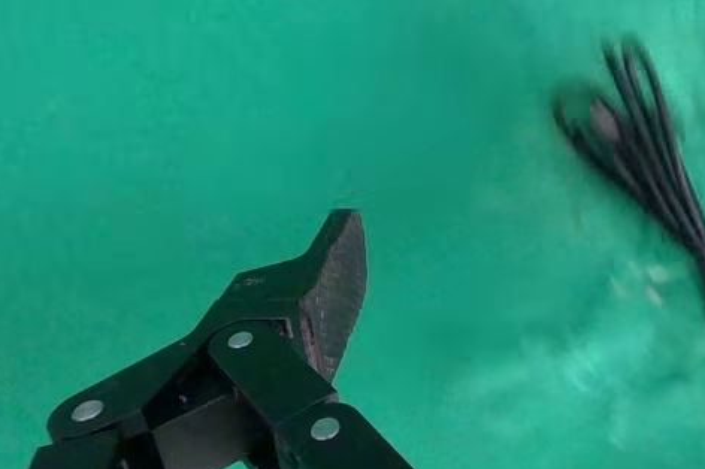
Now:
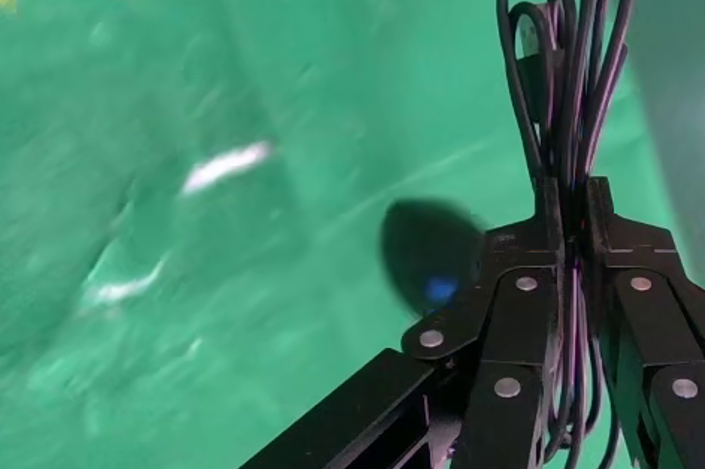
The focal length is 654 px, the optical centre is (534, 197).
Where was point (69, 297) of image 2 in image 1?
[611, 274]
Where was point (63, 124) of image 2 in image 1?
[622, 46]
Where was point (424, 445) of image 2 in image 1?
on the gripper
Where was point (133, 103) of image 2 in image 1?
[700, 21]
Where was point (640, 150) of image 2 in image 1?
out of view
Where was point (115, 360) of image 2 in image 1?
[652, 361]
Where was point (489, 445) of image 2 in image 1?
on the gripper
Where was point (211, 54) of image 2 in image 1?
out of view
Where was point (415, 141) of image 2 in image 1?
out of view
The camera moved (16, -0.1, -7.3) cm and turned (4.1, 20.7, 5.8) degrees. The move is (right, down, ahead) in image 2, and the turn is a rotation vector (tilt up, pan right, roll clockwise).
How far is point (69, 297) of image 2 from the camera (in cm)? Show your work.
In image 1: (611, 274)
Lens distortion: small
Without the rotation = (611, 274) rotated by (-4.1, -20.7, -5.8) degrees = (381, 328)
Disparity in x = 381 - 69 = 312 px
Pixels from centre = 381 - 534 = -153 px
Depth = (focal length * move right - pixels from centre * move ahead) / disparity = (654 * 16 - (-153) * (-7.3)) / 312 = (10464 - 1116.9) / 312 = 9347.1 / 312 = 30.0 cm
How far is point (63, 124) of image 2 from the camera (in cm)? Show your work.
In image 1: (622, 46)
Lens distortion: small
Without the rotation = (622, 46) rotated by (-4.1, -20.7, -5.8) degrees = (370, 96)
Disparity in x = 370 - 63 = 307 px
Pixels from centre = 370 - 534 = -164 px
Depth = (focal length * move right - pixels from centre * move ahead) / disparity = (654 * 16 - (-164) * (-7.3)) / 307 = (10464 - 1197.2) / 307 = 9266.8 / 307 = 30.2 cm
